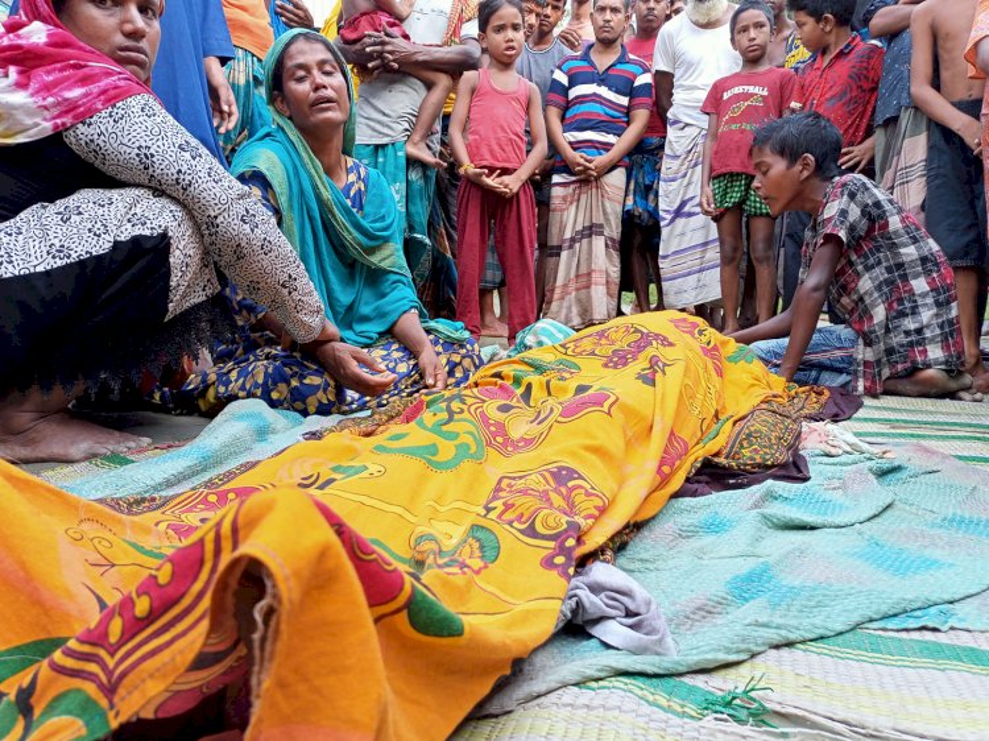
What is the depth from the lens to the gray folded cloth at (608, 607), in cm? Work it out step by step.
Edges: (560, 609), (675, 646)
Physical size across the line of sight ≈ 16.8 cm
Size in pixels = sqrt((675 - 560)^2 + (646 - 609)^2) = 121 px
Focal length ≈ 840 px
Distance = focal length * physical size / size in pixels = 840 * 16.8 / 121 = 116.6 cm
